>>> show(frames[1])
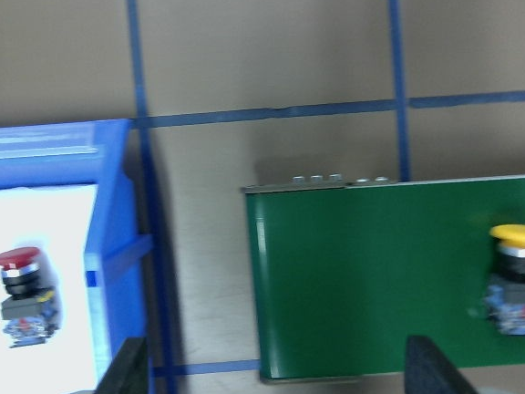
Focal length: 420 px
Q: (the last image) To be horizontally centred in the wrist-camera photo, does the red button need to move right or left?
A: right
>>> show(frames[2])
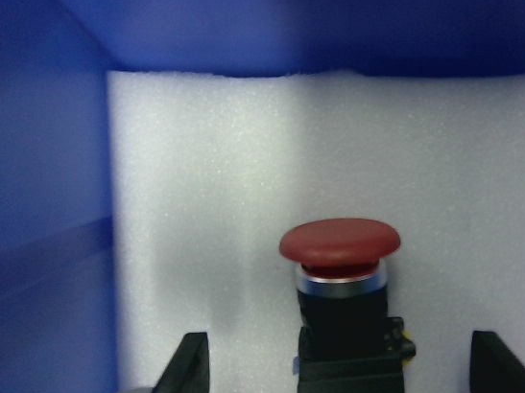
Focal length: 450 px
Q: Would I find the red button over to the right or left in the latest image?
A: right
